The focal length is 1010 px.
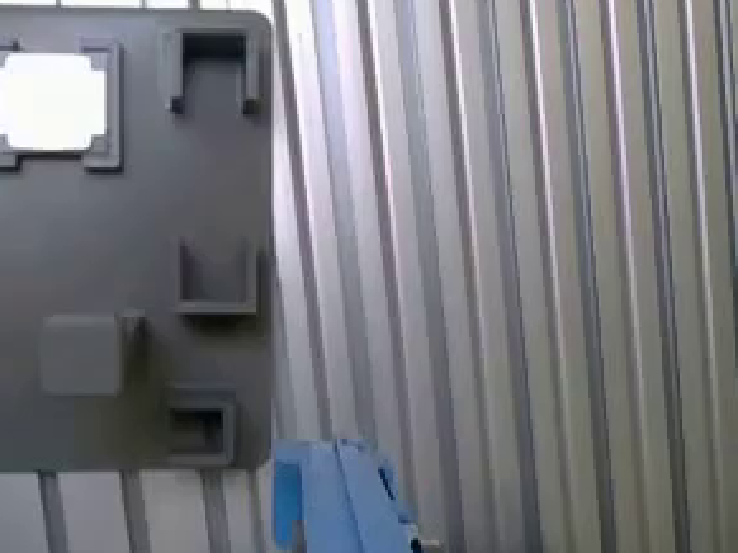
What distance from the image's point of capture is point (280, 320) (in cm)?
49.1

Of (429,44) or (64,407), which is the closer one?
(64,407)

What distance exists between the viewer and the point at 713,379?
53.3cm

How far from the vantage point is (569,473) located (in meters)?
0.52

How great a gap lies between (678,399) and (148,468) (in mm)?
272

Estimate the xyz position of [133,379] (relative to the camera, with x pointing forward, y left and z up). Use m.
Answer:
(0.466, 0.112, -0.049)

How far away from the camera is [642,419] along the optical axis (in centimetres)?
52.6

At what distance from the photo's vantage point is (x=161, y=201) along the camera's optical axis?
0.47m

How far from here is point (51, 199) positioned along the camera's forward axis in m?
0.46

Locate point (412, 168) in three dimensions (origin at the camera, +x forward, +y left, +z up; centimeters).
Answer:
(51.0, -2.0, 5.2)

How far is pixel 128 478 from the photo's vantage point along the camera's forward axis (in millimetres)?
472

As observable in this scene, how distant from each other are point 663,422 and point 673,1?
8.39 inches

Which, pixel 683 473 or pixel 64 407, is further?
pixel 683 473

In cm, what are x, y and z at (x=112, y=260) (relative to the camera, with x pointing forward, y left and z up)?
(46.7, 12.1, 0.8)

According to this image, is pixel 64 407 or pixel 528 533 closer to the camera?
pixel 64 407

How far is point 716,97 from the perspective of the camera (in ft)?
1.76

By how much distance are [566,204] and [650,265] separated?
5.3 cm

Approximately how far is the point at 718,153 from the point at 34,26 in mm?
344

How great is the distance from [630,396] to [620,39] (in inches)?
7.12

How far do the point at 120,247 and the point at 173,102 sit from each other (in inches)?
2.80

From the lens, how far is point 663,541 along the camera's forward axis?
0.53m
